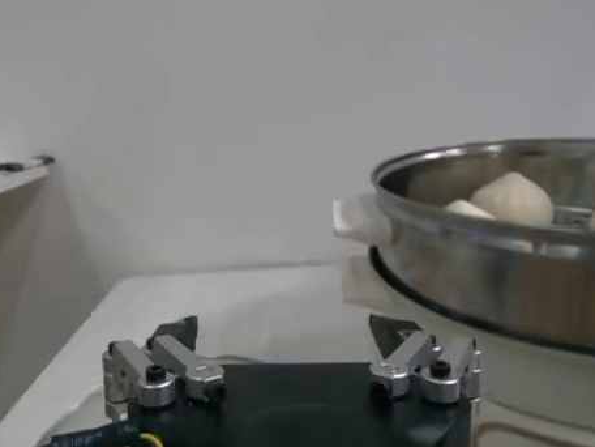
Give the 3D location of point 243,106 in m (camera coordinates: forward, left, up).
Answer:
(0.653, 0.084, 0.179)

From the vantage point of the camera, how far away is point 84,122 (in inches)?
25.72

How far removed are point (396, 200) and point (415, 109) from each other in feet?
1.300

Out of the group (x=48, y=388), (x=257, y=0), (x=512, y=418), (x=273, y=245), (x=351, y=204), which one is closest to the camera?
(x=512, y=418)

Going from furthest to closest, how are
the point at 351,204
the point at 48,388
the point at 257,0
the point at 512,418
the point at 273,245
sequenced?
the point at 273,245, the point at 257,0, the point at 48,388, the point at 351,204, the point at 512,418

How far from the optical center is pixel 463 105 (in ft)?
2.162

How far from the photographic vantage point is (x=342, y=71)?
64.0 centimetres

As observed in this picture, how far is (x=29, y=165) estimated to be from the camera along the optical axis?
0.631 meters

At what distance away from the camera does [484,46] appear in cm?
63.3

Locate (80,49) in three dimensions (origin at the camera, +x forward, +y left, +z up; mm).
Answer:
(620, 329, 263)

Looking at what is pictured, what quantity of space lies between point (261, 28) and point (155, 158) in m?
0.257

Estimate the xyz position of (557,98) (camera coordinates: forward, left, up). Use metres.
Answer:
(0.658, -0.381, 0.183)

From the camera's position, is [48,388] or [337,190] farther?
[337,190]

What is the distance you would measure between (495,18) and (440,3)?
8.1 cm

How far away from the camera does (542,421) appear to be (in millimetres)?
279

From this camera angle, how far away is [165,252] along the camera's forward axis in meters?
0.726

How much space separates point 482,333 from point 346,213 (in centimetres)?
13.7

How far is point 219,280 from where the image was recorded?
694mm

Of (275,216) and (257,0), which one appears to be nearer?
(257,0)

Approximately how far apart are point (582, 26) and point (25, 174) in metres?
0.831

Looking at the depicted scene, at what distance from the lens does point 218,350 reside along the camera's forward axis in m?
0.514

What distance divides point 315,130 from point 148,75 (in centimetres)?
26.9
